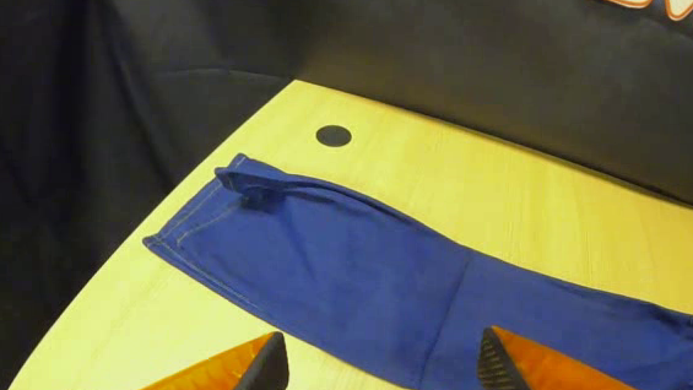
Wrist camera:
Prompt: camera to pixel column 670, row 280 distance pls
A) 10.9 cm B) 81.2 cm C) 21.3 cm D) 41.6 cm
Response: D

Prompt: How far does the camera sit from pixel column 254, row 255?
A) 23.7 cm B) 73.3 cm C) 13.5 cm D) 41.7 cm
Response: D

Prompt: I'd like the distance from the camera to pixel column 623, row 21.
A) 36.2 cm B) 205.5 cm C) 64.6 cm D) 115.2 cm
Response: A

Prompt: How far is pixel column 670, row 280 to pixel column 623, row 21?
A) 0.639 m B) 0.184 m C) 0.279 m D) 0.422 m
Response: D

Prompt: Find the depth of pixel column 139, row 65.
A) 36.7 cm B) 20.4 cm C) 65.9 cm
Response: C

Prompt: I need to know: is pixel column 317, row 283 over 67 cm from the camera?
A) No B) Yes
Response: A

